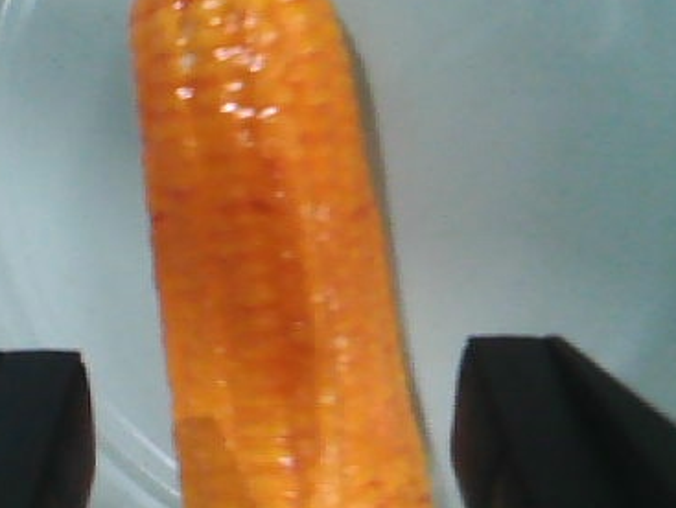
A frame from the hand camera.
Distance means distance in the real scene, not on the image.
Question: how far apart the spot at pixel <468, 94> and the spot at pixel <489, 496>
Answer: About 0.084 m.

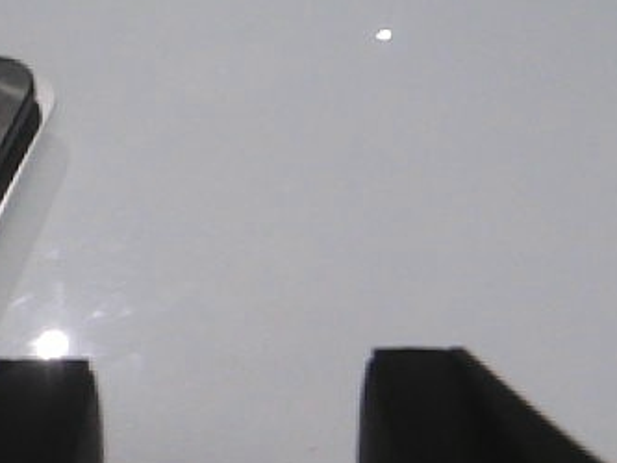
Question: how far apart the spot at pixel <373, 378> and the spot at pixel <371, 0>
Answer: About 0.461 m.

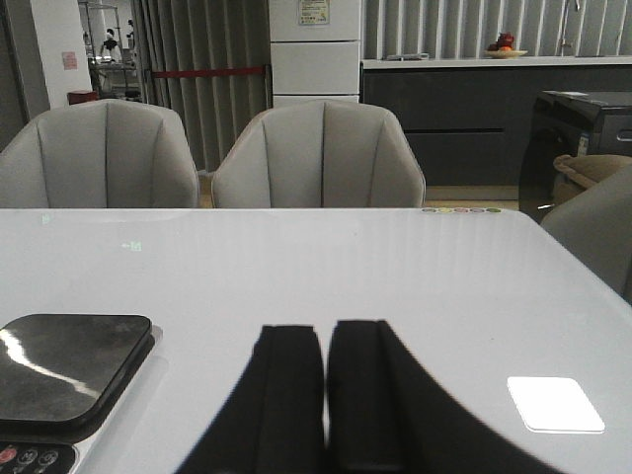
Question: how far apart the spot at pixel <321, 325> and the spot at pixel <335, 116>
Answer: About 0.758 m.

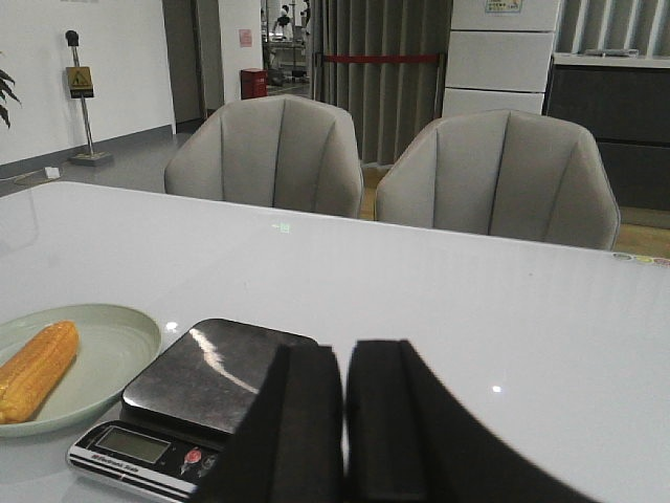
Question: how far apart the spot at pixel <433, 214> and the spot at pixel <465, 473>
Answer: About 1.130 m.

